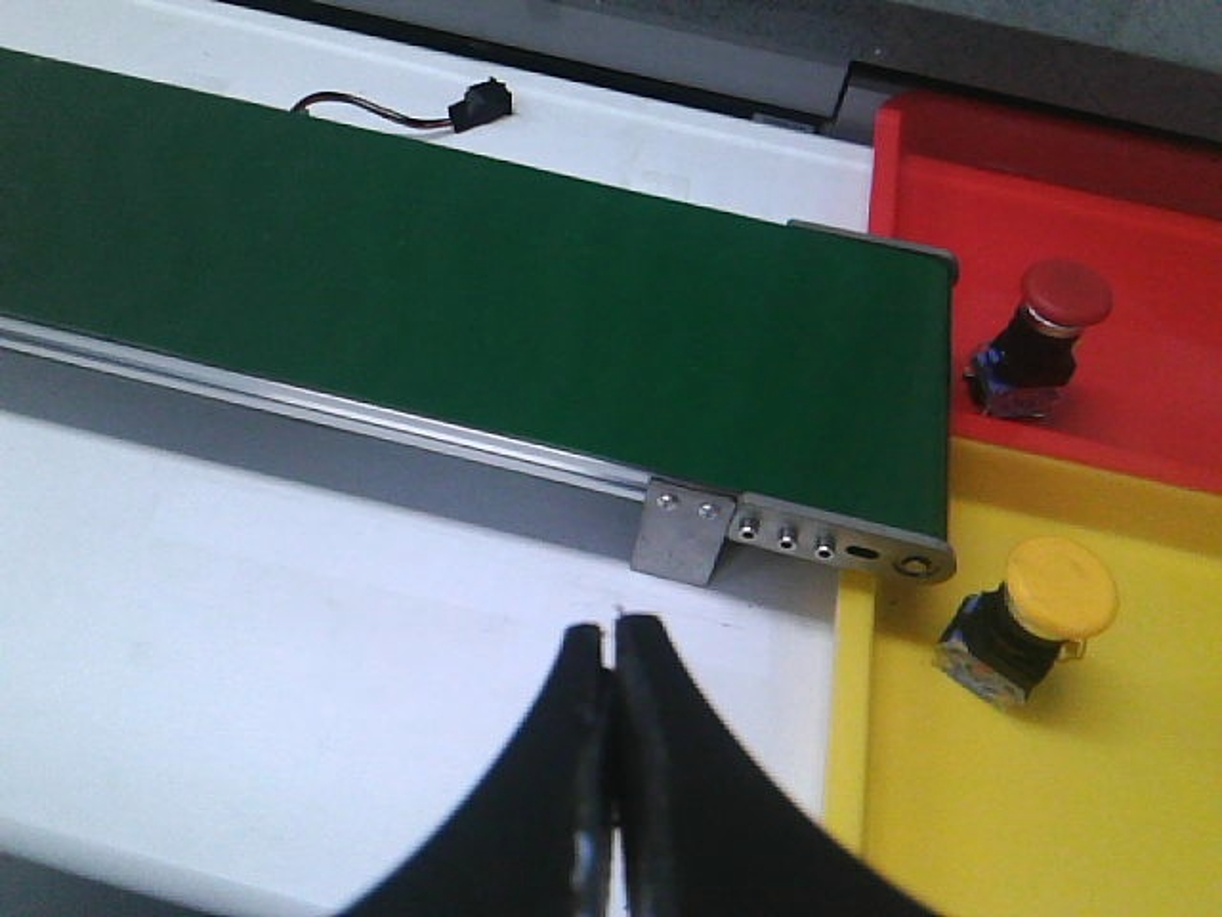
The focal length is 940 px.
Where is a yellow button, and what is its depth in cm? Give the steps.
Position in the image: (1032, 612)
Edges: (1004, 580), (1118, 596)
Apparent size = sqrt((1118 - 1004)^2 + (596 - 580)^2) = 115 px
Physical size ≈ 3.7 cm
Distance = focal length * physical size / apparent size = 940 * 3.7 / 115 = 30.2 cm
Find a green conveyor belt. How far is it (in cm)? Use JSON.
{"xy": [480, 308], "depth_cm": 38.2}
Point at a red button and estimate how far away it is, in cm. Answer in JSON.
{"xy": [1041, 335], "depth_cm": 41.0}
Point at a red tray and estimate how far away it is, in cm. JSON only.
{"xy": [1127, 191], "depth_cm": 55.9}
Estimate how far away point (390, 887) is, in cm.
6.4
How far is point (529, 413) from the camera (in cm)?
35.4
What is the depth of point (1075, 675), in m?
0.385
